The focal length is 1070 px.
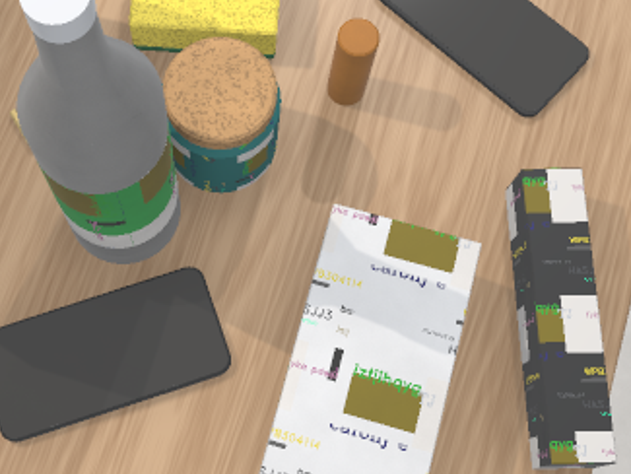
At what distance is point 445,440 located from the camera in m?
0.693

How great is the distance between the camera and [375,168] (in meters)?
0.740

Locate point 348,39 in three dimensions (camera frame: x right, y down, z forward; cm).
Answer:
(2.0, -12.3, 67.6)

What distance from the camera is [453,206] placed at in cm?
73.7

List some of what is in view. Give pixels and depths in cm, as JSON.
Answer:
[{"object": "box", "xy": [371, 366], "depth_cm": 63.6}, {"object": "phone", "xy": [103, 354], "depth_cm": 68.3}, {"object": "jar", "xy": [222, 113], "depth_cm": 64.2}]

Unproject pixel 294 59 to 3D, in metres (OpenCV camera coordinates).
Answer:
(-0.015, -0.125, 0.758)

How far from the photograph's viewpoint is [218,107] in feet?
2.110

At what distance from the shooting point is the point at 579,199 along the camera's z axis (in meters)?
0.696

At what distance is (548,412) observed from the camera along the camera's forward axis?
2.158ft

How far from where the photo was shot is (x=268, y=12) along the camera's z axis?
0.723 m

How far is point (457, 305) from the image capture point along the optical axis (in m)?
0.650
